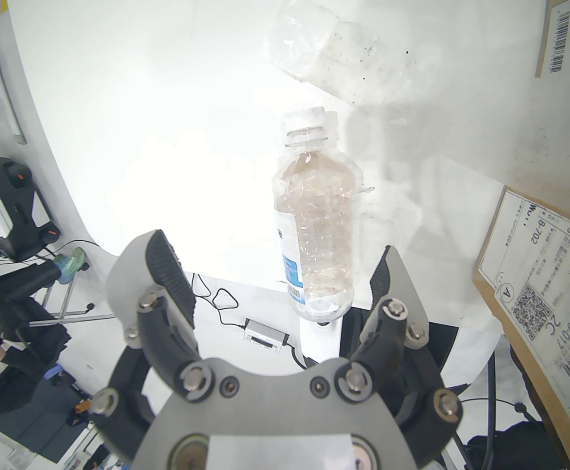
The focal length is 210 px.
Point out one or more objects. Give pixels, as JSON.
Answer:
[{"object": "clear plastic water bottle", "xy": [315, 232]}]

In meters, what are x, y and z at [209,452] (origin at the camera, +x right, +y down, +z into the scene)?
(-0.016, 0.049, 0.045)

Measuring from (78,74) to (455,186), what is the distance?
40.5 cm

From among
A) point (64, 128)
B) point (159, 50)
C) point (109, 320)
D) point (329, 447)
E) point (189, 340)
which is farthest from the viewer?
point (109, 320)

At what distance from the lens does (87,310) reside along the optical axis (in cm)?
197.1

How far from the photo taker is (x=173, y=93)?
200 millimetres

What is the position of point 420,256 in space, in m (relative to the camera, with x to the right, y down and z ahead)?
(0.144, 0.020, 0.209)

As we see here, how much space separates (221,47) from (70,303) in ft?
9.560

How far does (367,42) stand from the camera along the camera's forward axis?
143 mm

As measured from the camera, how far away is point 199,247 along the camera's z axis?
0.291 metres

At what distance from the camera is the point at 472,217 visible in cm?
17.8

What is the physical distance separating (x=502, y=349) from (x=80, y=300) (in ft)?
10.361

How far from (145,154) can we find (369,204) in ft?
0.837

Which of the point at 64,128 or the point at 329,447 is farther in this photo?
the point at 64,128

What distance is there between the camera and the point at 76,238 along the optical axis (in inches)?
59.92

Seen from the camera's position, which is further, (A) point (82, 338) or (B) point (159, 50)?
(A) point (82, 338)

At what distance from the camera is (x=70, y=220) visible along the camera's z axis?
1452 millimetres

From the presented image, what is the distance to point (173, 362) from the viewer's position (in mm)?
64
